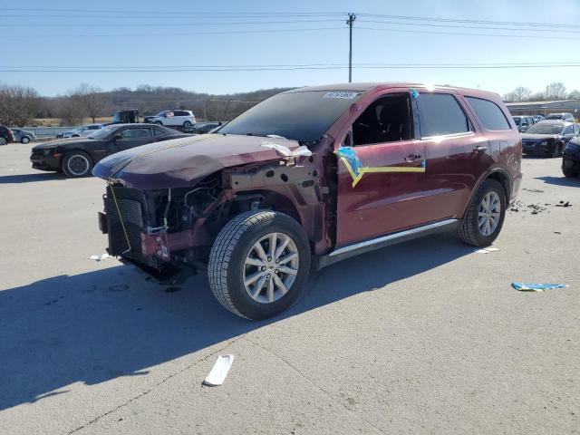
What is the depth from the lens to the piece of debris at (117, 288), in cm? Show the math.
Edge pixels: (107, 289), (129, 286)
True size across the line of sight ≈ 20.6 cm
Size in pixels = √((129 − 107)² + (289 − 286)²) = 22 px
Focal length ≈ 460 px
Distance from the camera = focal length × true size / size in pixels = 460 × 20.6 / 22 = 430.7 cm
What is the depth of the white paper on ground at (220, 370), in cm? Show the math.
Edge pixels: (230, 354), (210, 386)
True size across the line of sight ≈ 25.0 cm
Size in pixels = √((230 − 210)² + (386 − 354)²) = 38 px
Distance from the camera = focal length × true size / size in pixels = 460 × 25.0 / 38 = 302.6 cm
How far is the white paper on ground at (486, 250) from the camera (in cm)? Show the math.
Edge pixels: (474, 252), (498, 248)
True size across the line of sight ≈ 30.0 cm
Size in pixels = √((498 − 474)² + (252 − 248)²) = 24 px
Distance from the camera = focal length × true size / size in pixels = 460 × 30.0 / 24 = 575.0 cm
